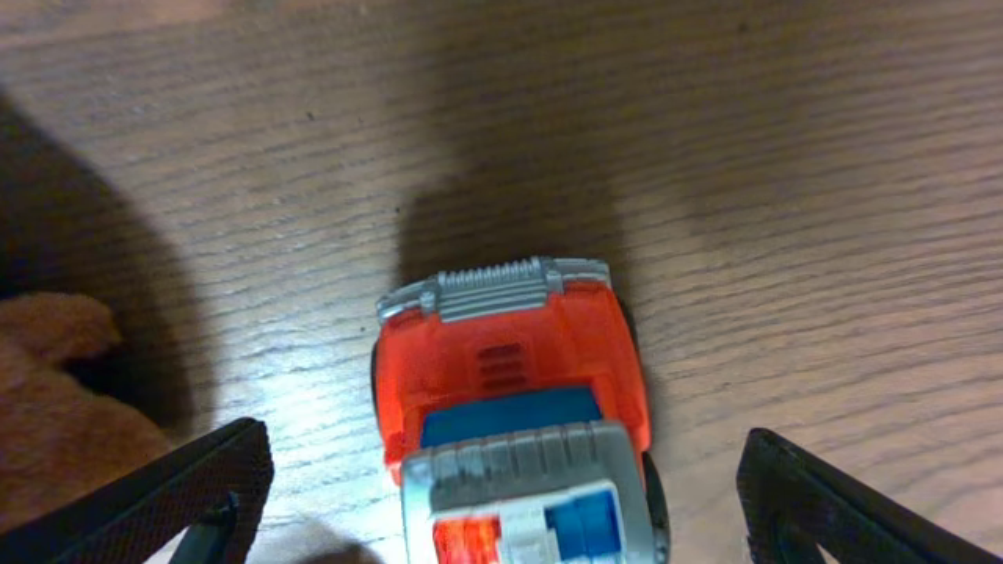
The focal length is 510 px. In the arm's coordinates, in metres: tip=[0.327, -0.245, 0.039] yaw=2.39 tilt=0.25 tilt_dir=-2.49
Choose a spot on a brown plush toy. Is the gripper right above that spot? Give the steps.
Brown plush toy: pixel (63, 408)
Spot straight below the gripper: (495, 466)
Gap right in the image: about -0.100 m
Gap up in the image: about 0.001 m
Image right, in the arm's axes = (cos(yaw), sin(yaw)) = (cos(2.39), sin(2.39)) = (-0.731, 0.683)
Image up, in the arm's axes = (-sin(yaw), cos(yaw)) = (-0.683, -0.731)
Move = gap right * image right + gap up * image up = -0.100 * (-0.731, 0.683) + 0.001 * (-0.683, -0.731) = (0.072, -0.069) m
New position = tip + move = (0.327, -0.245) + (0.072, -0.069) = (0.399, -0.314) m
Distance to move = sqrt(0.072^2 + (-0.069)^2) = 0.100 m
Lined up (within 0.02 m)? 0.100 >= 0.02, so no
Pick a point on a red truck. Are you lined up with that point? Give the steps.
Red truck: pixel (510, 392)
Spot straight below the gripper: (495, 466)
Gap right in the image: about 0.003 m
Gap up in the image: about 0.013 m
Image right, in the arm's axes = (cos(yaw), sin(yaw)) = (cos(2.39), sin(2.39)) = (-0.731, 0.683)
Image up, in the arm's axes = (-sin(yaw), cos(yaw)) = (-0.683, -0.731)
Move = gap right * image right + gap up * image up = 0.003 * (-0.731, 0.683) + 0.013 * (-0.683, -0.731) = (-0.011, -0.007) m
New position = tip + move = (0.327, -0.245) + (-0.011, -0.007) = (0.316, -0.252) m
Distance to move = sqrt((-0.011)^2 + (-0.007)^2) = 0.013 m
Lined up (within 0.02 m)? 0.013 < 0.02, so yes
